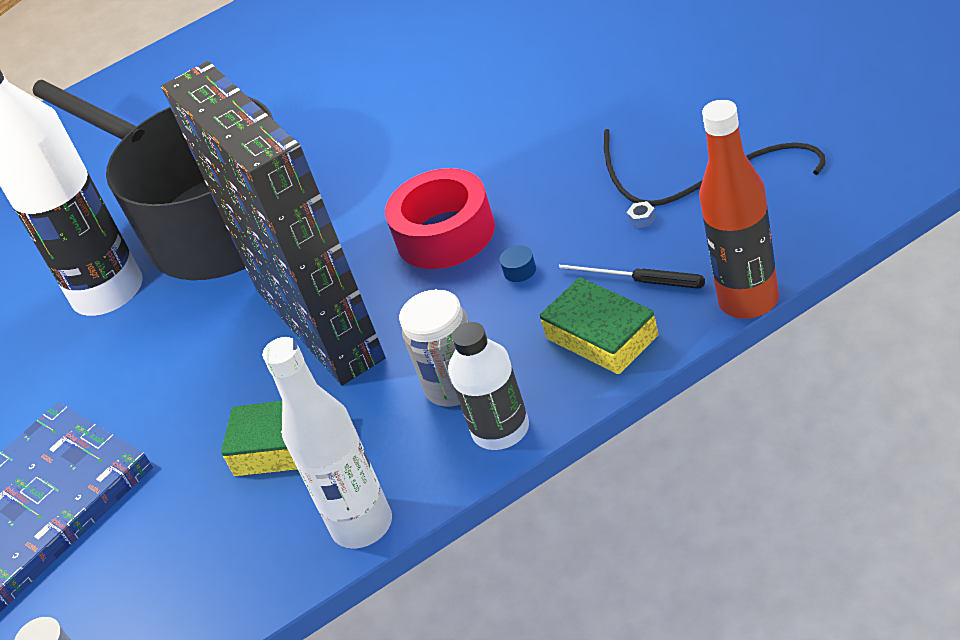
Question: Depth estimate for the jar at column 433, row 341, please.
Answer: 1.4m.

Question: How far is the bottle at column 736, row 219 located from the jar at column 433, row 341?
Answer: 0.3m.

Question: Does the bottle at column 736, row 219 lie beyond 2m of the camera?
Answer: No.

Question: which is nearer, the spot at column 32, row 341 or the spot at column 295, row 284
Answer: The spot at column 295, row 284.

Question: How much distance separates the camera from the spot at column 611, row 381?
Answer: 1.4m.

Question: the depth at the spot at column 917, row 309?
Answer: 2.7m.

